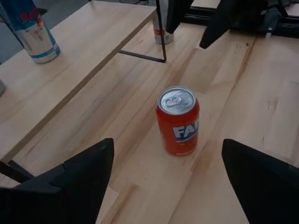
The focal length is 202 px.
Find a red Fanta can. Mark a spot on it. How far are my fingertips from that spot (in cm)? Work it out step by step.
Where the fingertips would meet: at (169, 149), depth ≈ 11.0 cm
Red Fanta can: at (177, 121), depth ≈ 28.0 cm
Forward = object depth - fingertip depth = 28.0 - 11.0 = 17.0 cm
Right of the fingertips ≈ 2.6 cm
Down from the fingertips ≈ -0.8 cm
Straight-line distance = √(forward² + right² + down²) = √(17.0² + 2.6² + (-0.8)²) = 17.2 cm
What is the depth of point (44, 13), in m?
3.12
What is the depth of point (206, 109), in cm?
42.3
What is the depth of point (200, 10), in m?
0.65
